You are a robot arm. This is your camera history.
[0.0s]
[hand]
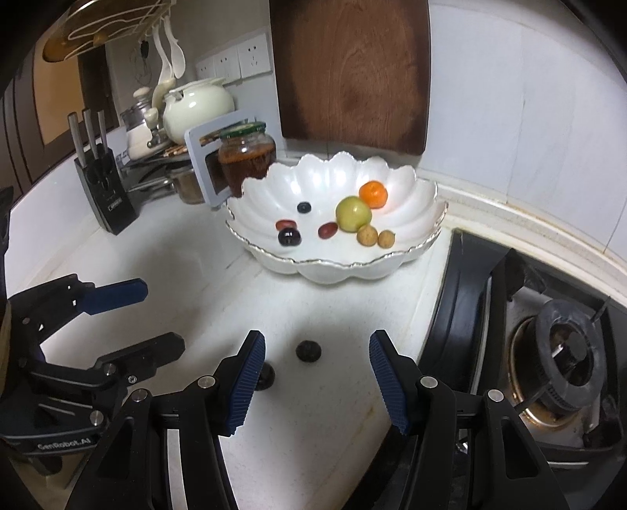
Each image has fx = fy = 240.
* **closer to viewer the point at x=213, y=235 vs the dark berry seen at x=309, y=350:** The dark berry seen at x=309, y=350.
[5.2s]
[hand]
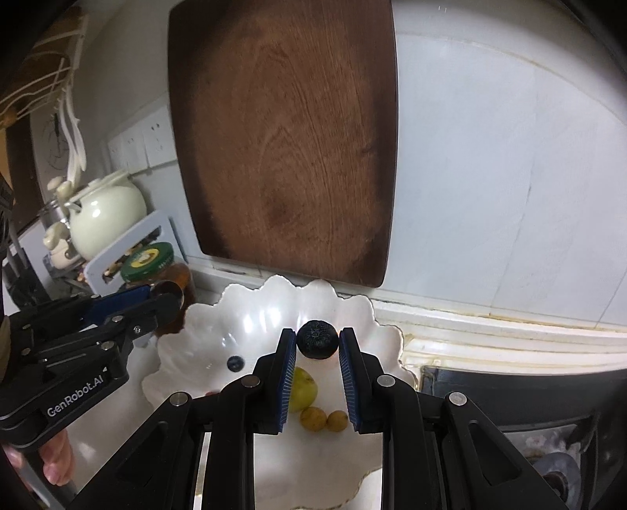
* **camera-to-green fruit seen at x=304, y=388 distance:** 0.215 m.
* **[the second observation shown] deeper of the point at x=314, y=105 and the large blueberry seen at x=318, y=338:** The point at x=314, y=105.
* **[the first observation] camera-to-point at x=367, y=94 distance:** 0.287 m.
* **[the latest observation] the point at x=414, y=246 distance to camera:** 0.253 m.
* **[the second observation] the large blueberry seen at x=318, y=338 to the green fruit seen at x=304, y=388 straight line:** 0.125 m.
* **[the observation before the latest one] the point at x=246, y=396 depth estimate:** 0.084 m.
